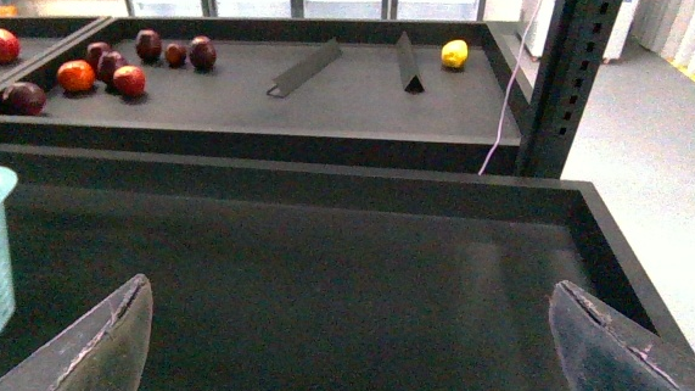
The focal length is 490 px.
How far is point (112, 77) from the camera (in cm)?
123.6
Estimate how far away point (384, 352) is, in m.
0.573
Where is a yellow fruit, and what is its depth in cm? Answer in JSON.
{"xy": [455, 54], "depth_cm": 129.8}
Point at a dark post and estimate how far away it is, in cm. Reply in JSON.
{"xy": [572, 24], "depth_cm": 63.4}
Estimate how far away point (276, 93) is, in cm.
118.9
